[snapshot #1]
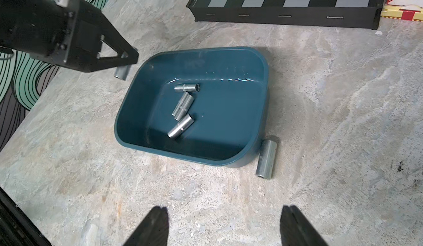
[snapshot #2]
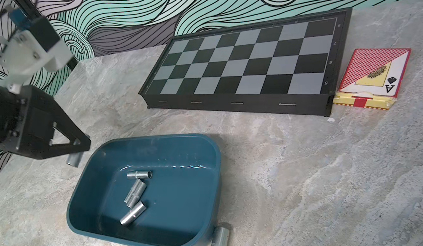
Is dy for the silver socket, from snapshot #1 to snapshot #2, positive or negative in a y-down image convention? Positive.
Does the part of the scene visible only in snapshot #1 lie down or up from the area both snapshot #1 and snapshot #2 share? Down.
